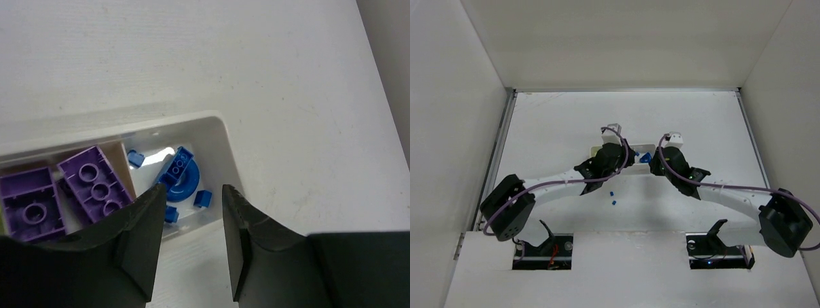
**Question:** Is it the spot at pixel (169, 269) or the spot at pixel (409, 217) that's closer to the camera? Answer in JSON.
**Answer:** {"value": "spot at pixel (169, 269)"}

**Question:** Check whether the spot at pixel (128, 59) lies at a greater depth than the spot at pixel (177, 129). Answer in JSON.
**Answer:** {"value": true}

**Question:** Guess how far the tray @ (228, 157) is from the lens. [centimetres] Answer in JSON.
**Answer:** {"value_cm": 24.2}

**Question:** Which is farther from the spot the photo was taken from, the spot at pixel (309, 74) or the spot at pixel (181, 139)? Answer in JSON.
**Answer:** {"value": "spot at pixel (309, 74)"}

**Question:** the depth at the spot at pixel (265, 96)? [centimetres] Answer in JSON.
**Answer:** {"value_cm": 35.8}

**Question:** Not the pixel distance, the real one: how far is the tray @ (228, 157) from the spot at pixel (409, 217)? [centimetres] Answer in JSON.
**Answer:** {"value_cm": 43.0}

